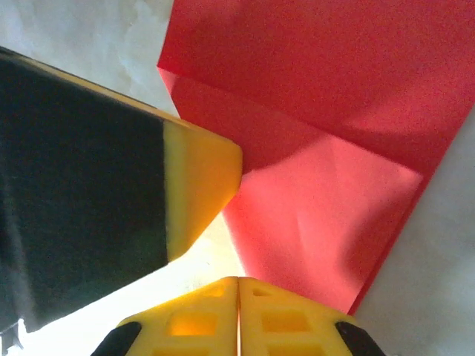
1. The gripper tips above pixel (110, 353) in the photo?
Yes.
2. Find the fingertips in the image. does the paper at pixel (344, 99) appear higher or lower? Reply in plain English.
In the image, the paper at pixel (344, 99) appears higher than the fingertips.
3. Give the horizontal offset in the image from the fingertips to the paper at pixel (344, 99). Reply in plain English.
2.9 centimetres right, approximately.
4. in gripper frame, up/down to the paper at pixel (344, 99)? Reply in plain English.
Nudge it 5.8 centimetres up.
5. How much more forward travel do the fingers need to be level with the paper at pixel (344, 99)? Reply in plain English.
Estimated 1.3 centimetres.
